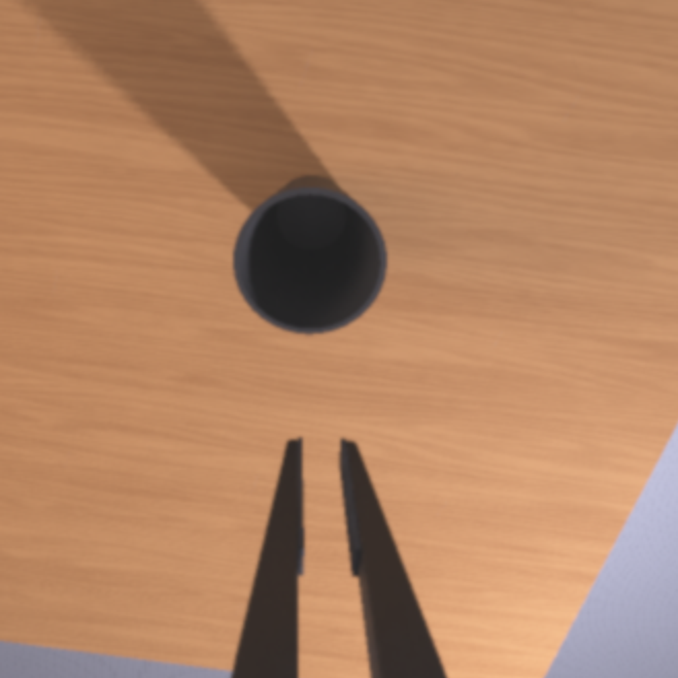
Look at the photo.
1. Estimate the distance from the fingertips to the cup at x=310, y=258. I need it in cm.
18.7 cm
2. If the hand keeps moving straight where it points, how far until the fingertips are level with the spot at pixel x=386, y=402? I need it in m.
0.201 m
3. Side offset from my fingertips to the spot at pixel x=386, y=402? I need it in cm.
right: 6.2 cm
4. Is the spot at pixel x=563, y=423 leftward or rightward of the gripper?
right
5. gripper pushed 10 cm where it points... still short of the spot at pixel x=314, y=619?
yep
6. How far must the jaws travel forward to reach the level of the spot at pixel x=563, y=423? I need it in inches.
7.7 in
